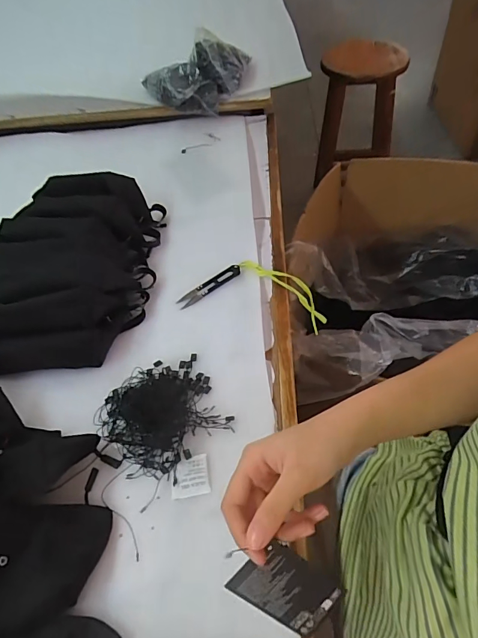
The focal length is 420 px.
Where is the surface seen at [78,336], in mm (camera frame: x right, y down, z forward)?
(-198, 22, 519)

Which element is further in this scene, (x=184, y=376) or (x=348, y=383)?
(x=348, y=383)

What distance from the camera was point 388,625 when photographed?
1.080 ft

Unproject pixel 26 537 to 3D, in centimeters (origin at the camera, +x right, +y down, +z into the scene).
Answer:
(-19.5, 20.0, 38.5)

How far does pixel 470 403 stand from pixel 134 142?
2.479 ft

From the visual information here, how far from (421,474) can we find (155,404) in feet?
0.942

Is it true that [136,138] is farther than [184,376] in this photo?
Yes

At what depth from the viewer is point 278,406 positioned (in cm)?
48.9

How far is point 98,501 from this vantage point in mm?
436

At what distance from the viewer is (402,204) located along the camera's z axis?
1.166 metres

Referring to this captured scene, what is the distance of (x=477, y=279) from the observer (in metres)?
1.078

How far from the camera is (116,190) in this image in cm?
62.7

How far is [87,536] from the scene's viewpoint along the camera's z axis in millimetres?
408

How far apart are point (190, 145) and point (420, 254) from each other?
64.5 centimetres

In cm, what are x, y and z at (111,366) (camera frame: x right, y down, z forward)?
(-16.1, 5.9, 52.8)

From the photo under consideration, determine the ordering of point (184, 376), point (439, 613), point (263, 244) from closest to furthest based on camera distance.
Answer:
1. point (439, 613)
2. point (184, 376)
3. point (263, 244)

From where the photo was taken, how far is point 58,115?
34.81 inches

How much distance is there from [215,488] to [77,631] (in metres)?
0.163

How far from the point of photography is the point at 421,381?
1.169ft

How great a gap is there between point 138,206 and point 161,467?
398 mm

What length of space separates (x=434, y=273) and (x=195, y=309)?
0.779 meters

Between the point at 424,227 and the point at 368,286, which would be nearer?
the point at 368,286

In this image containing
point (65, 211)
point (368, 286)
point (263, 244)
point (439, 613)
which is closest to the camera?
point (439, 613)
